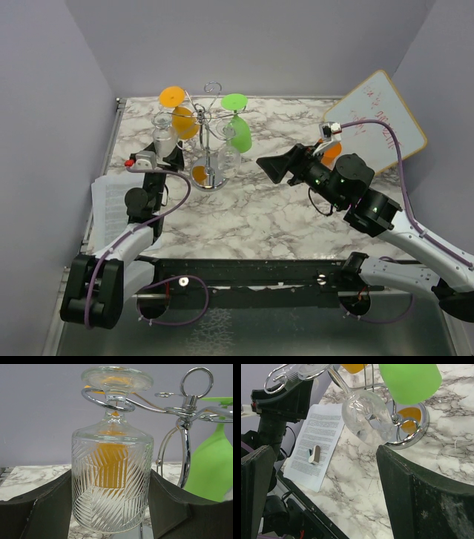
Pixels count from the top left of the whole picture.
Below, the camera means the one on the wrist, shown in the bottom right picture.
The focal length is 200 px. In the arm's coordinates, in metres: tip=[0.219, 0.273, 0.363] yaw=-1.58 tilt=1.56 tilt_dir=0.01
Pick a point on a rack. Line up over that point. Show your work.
Rack: at (409, 429)
Going straight down, the gripper lands at: (446, 528)
Offset right in the picture ≈ -0.003 m
Offset up in the picture ≈ 0.216 m
Picture right, in the arm's axes = (cos(yaw), sin(yaw)) = (cos(-1.58), sin(-1.58)) = (-0.009, -1.000)
Picture up, in the arm's axes = (-sin(yaw), cos(yaw)) = (1.000, -0.009)
Move = offset right × picture right + offset up × picture up = -0.003 × (-0.009, -1.000) + 0.216 × (1.000, -0.009) = (0.216, 0.001) m
New position = tip + move = (0.219, 0.273) + (0.216, 0.001) = (0.435, 0.274) m
Distance to move = √(0.216² + 0.001²) = 0.216 m
Lined up to begin with (within 0.02 m)? 0.216 ≥ 0.02, so no
